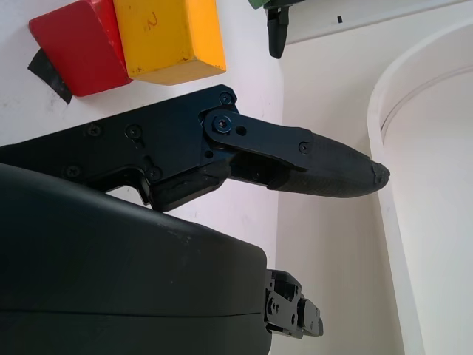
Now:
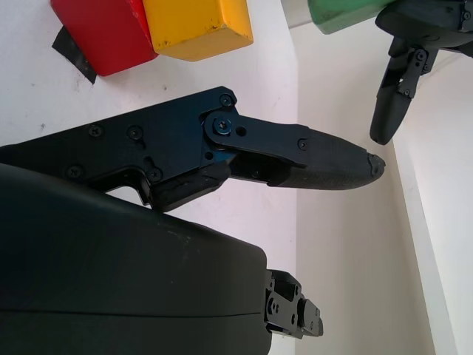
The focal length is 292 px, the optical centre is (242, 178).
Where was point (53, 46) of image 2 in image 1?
[29, 67]
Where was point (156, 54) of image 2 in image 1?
[130, 79]
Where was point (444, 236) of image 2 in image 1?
[417, 255]
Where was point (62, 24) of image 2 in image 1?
[39, 47]
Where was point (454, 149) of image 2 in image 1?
[428, 171]
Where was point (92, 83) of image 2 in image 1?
[67, 103]
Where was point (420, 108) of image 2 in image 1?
[397, 131]
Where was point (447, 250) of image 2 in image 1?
[419, 269]
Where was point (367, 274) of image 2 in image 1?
[343, 292]
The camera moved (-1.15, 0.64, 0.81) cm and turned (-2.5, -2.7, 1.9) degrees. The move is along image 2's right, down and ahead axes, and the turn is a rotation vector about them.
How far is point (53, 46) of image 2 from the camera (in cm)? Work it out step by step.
Same point in image 1: (29, 67)
Lens distortion: small
With the camera's turn undone = (29, 67) rotated by (2.5, 2.7, -1.9) degrees = (42, 63)
Shift in y = 63 − 46 = 17 px
Pixels from centre = 63 − 178 = -115 px
Depth = (focal length × move down − pixels from centre × move ahead) ÷ shift = (292 × 0.64 − (-115) × 0.81) ÷ 17 = (186.88 − (-93.15)) ÷ 17 = 280.03 ÷ 17 = 16.5 cm
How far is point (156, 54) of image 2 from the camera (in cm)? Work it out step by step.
Same point in image 1: (130, 79)
Lens distortion: small
With the camera's turn undone = (130, 79) rotated by (2.5, 2.7, -1.9) degrees = (141, 70)
Shift in y = 70 − 54 = 16 px
Pixels from centre = 70 − 178 = -108 px
Depth = (focal length × move down − pixels from centre × move ahead) ÷ shift = (292 × 0.64 − (-108) × 0.81) ÷ 16 = (186.88 − (-87.48)) ÷ 16 = 274.36 ÷ 16 = 17.1 cm
